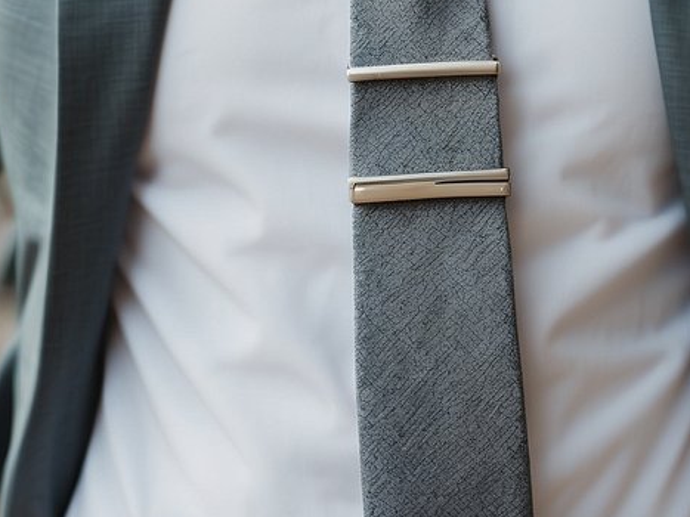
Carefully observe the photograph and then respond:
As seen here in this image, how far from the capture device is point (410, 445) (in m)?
1.59

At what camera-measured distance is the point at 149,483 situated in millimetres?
1790

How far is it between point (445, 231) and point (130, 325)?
17.1 inches

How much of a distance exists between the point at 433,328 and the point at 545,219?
0.19 metres

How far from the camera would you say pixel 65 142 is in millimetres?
1716

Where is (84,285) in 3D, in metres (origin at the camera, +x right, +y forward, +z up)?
(-0.28, 1.78, -0.03)

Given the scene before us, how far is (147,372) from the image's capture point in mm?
1798

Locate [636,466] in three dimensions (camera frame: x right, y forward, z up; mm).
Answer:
(322, 1768, -230)

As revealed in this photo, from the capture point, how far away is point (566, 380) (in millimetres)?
1703

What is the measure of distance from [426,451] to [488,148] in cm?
30

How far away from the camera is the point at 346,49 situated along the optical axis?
163 cm

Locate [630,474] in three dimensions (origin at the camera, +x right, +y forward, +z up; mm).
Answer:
(314, 1760, -238)

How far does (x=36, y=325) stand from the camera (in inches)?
72.2

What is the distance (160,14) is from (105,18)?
0.06 meters

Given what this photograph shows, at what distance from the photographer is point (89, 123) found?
1707 mm

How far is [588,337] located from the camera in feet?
5.63

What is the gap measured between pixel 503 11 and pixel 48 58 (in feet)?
1.61

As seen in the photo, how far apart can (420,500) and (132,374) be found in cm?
42
